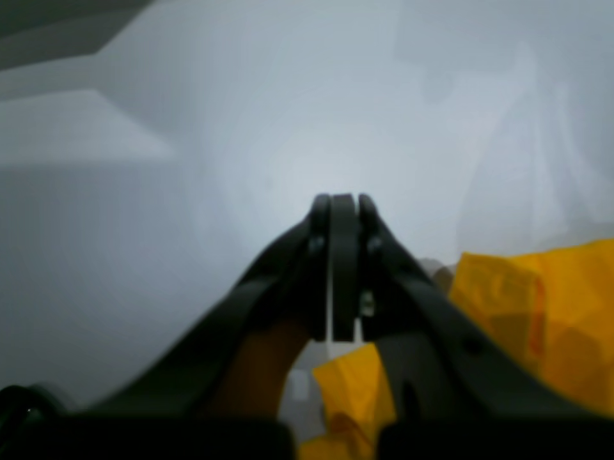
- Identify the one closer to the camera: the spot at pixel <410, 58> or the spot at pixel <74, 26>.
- The spot at pixel <410, 58>
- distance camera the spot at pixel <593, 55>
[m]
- 0.183 m
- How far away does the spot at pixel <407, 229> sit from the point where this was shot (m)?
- 0.209 m
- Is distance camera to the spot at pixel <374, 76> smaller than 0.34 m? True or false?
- True
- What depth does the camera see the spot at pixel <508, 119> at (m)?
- 0.196 m
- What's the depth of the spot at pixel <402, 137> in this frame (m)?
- 0.216 m
